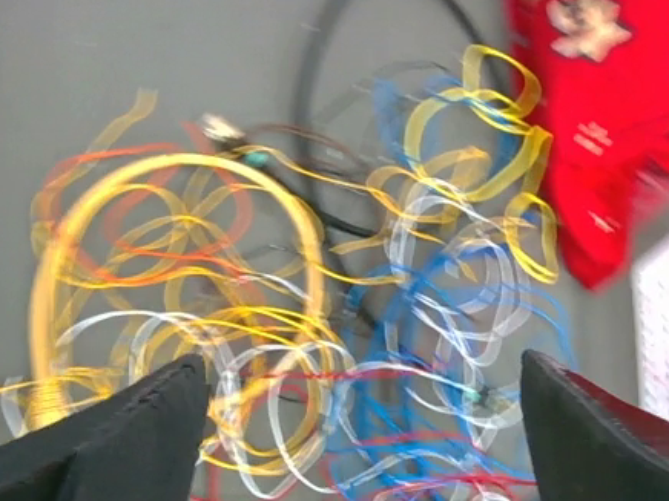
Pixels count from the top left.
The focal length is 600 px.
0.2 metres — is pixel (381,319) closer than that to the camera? no
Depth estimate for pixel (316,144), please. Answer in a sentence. The distance between the camera and pixel (316,144) comes out to 0.452 metres.
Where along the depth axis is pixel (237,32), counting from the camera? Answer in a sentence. Looking through the camera, pixel (237,32) is about 0.451 metres away.
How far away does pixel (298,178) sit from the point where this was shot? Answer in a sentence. From where the picture was taken, pixel (298,178) is about 0.435 metres away.
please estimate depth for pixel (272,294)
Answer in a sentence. In camera coordinates, pixel (272,294) has a depth of 0.400 metres.
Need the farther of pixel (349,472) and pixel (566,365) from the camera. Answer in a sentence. Between pixel (349,472) and pixel (566,365), the more distant from the lens is pixel (566,365).
